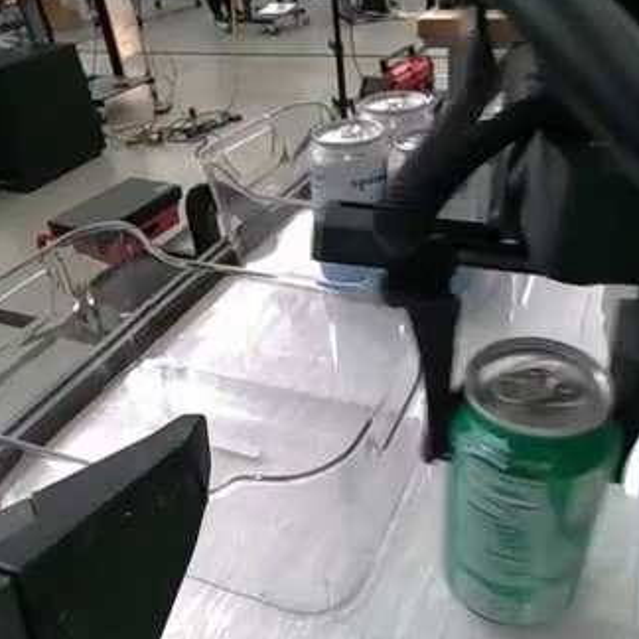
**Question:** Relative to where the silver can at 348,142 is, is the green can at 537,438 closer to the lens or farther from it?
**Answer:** Closer

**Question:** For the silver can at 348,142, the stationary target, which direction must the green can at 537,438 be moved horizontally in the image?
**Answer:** Left

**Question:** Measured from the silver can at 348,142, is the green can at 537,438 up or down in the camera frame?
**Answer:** Down

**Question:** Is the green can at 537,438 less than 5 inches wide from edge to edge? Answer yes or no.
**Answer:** Yes

